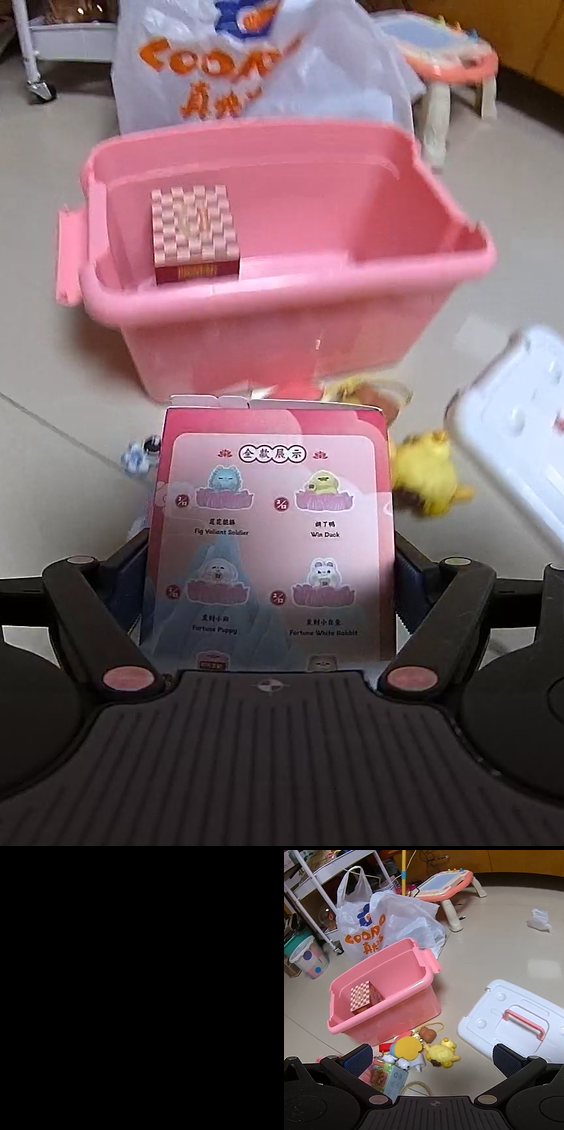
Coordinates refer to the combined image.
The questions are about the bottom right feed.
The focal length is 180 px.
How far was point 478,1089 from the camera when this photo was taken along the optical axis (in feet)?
1.100

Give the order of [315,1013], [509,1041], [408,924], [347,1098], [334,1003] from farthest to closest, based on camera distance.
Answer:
[315,1013]
[408,924]
[334,1003]
[509,1041]
[347,1098]

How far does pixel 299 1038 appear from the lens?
65.8 cm

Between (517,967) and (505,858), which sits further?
(505,858)

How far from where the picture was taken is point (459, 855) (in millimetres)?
712

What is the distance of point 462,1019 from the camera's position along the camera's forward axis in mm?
434

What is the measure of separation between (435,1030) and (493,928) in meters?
0.430

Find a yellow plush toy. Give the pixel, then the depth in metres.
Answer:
(442, 1052), 0.375 metres

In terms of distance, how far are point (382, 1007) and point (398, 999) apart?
37 millimetres

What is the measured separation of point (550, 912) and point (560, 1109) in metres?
0.800

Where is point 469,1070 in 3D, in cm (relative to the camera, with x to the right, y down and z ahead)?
(9.8, 17.5, 36.8)

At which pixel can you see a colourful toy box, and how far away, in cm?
(389, 1079), 34.8 cm

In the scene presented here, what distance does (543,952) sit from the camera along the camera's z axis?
481 mm

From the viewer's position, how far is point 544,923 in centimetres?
50.1

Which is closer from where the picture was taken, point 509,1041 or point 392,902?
point 509,1041

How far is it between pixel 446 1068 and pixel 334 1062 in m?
0.350

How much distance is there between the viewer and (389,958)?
1.637ft

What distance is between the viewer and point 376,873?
1.093 meters

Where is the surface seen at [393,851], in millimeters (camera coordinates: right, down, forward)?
(-177, -768, 799)
